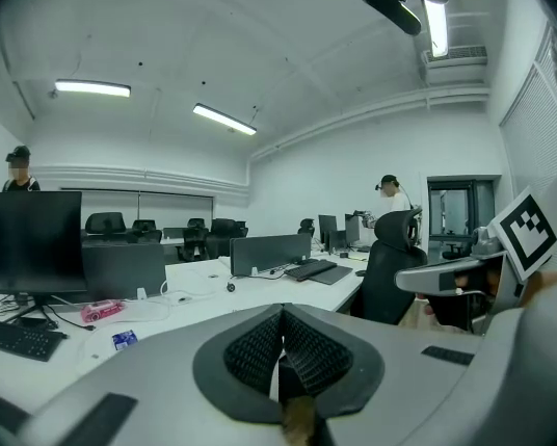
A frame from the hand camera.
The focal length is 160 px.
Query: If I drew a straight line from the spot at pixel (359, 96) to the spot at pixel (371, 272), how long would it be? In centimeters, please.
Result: 313.6 centimeters
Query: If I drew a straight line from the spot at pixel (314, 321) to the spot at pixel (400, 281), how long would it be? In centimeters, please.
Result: 14.7 centimeters
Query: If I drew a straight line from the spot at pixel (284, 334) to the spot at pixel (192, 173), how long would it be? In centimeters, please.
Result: 373.9 centimeters
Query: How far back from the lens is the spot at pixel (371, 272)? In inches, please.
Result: 28.7 inches
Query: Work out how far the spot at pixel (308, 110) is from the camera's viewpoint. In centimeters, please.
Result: 287.1 centimeters
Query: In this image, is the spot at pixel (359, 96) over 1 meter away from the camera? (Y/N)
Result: Y
